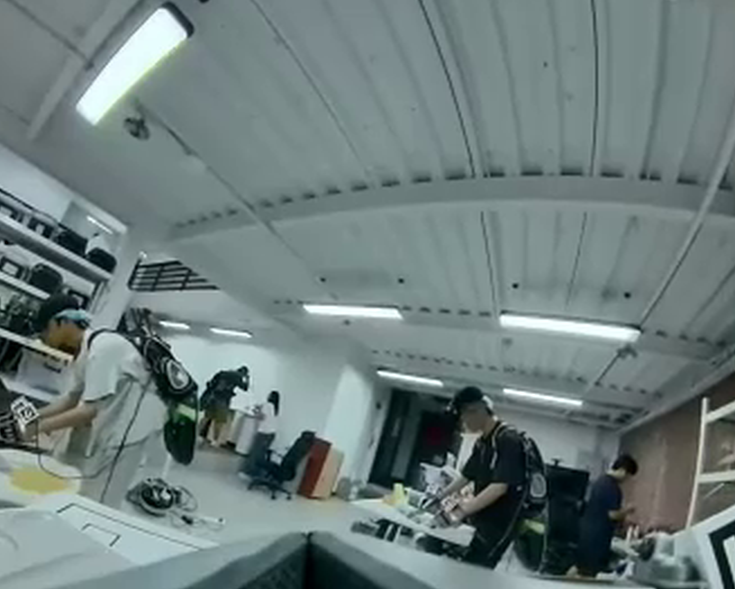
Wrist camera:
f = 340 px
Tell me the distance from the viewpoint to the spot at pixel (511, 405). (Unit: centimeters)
500.1 cm
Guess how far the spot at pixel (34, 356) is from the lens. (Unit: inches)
83.8 in
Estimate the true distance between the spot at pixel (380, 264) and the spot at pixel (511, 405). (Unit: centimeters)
324.0 cm
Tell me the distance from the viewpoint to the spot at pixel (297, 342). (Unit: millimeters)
4682 mm
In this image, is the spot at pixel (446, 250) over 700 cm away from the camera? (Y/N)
N
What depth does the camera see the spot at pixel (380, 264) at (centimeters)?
354.0 cm
